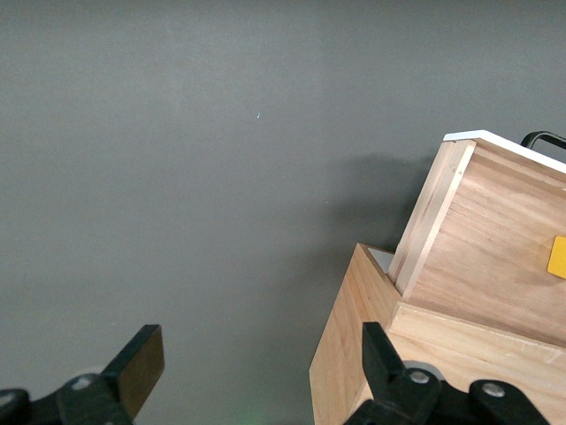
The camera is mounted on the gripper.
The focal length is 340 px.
Please give the horizontal and the vertical move that line up the jaws with the handle. [millimetres] Answer: 308 millimetres right / 133 millimetres up
If the hand keeps moving straight where it points, how far until the fingertips are level with the handle? [millimetres] Answer: 236 millimetres
